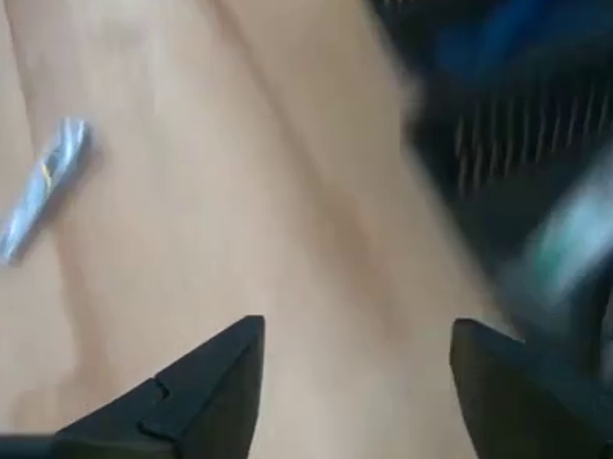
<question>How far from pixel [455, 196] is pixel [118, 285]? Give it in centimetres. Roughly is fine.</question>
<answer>Somewhere around 16 cm.</answer>
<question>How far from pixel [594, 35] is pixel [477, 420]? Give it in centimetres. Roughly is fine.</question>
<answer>Somewhere around 15 cm.</answer>
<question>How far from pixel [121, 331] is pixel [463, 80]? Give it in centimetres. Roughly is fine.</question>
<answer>Somewhere around 18 cm.</answer>
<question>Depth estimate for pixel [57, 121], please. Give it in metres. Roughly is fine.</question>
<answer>Looks like 0.31 m.</answer>
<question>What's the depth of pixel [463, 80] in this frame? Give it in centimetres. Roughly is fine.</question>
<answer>Estimated at 19 cm.</answer>
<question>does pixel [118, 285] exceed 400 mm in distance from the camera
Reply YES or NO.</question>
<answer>NO</answer>
